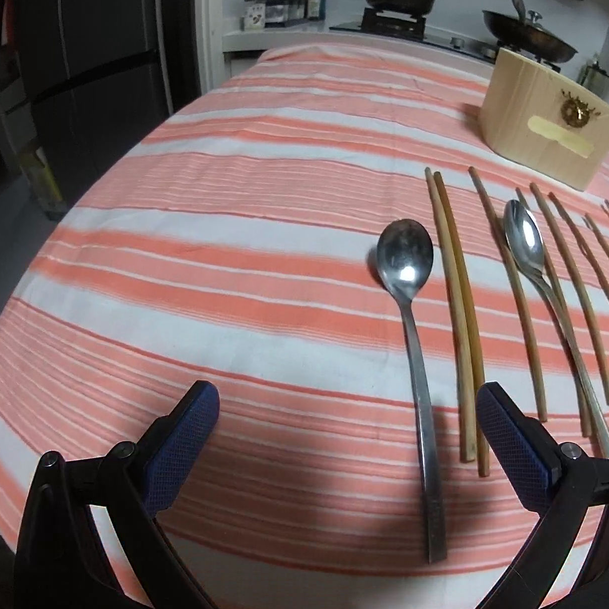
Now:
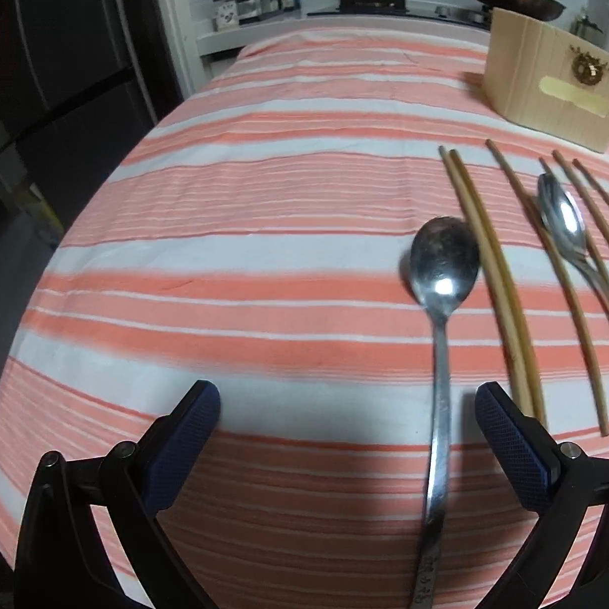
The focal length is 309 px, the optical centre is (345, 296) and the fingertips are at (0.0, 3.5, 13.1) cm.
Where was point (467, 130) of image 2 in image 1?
[454, 156]
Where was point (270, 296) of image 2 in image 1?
[265, 268]
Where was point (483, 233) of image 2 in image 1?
[449, 241]
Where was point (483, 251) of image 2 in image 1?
[447, 255]
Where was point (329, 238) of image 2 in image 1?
[320, 230]
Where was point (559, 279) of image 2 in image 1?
[512, 287]
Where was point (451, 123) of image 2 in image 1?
[440, 148]
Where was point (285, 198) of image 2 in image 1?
[287, 193]
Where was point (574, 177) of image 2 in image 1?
[545, 208]
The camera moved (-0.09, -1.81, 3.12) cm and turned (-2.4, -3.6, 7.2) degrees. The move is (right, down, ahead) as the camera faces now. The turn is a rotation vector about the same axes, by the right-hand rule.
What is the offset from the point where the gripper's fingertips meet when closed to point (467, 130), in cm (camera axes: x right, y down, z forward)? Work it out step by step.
Match in image 1: (454, 156)
Lens distortion: too large to triangulate
Depth by eye: about 23.2 cm
Right of the camera: about 11.0 cm
Down from the camera: about -14.8 cm
From the fingertips = (right, down, depth) - fingertips = (11.0, -14.8, 23.2) - (0.0, 3.5, 13.1) = (11.0, -18.3, 10.1) cm
Is that point where the fingertips would close? no
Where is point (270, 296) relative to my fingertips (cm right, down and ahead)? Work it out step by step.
Match in image 1: (265, 268)
Lens distortion: small
With the camera's turn undone = (265, 268) rotated by (2.4, 3.6, -7.2) degrees = (281, 264)
Parallax in y = 264 - 296 = -32 px
Pixels from centre = 264 - 296 = -32 px
Depth = (focal length * move down - pixels from centre * move ahead) / parallax = (309 * (-1.81) - (-32) * 3.12) / (-32) = (-559.29 - (-99.84)) / (-32) = -459.45 / (-32) = 14.4 cm
Right of the camera = (x - centre x) * depth / focal length = (270 - 345) * 14.4 / 309 = -3.5 cm
Down from the camera = (y - centre y) * depth / focal length = (296 - 296) * 14.4 / 309 = 0.0 cm
From the fingertips = (right, down, depth) - fingertips = (-3.5, 0.0, 14.4) - (0.0, 3.5, 13.1) = (-3.5, -3.5, 1.3) cm
Is that point where the fingertips would close? no
